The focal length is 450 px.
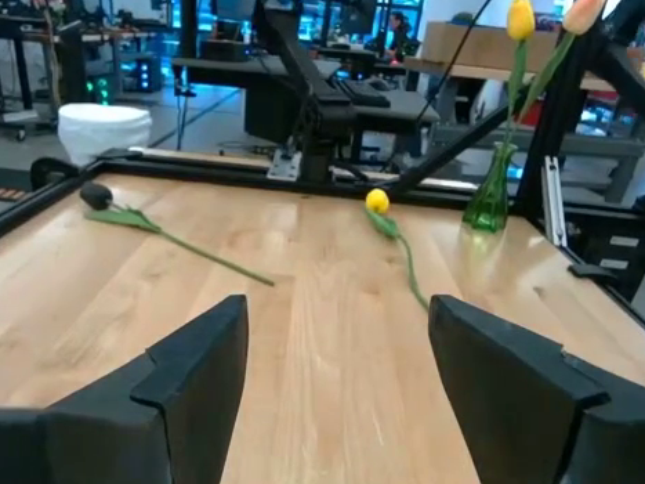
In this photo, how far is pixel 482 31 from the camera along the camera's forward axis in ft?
7.742

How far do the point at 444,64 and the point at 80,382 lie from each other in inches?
99.18

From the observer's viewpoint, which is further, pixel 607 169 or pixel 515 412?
pixel 607 169

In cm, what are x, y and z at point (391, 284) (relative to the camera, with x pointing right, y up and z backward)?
(7.8, -4.8, -51.9)

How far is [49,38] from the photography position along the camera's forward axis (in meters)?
3.857

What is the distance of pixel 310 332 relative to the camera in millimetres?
418

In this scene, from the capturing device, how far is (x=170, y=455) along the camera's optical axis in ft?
0.195

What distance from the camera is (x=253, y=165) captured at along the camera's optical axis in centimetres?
82.8

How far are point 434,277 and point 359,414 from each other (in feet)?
0.834

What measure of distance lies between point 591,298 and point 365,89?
1.149m

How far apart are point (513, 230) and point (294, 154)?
0.416 meters

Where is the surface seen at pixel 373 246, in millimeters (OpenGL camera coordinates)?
(68, -7, -608)

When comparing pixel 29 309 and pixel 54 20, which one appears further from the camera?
pixel 54 20

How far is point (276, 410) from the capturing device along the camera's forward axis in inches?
12.96

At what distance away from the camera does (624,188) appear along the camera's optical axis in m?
2.766

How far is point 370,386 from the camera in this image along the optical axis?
14.36 inches

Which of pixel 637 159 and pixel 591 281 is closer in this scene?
pixel 591 281

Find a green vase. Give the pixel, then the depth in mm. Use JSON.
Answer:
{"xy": [489, 199], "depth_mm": 704}
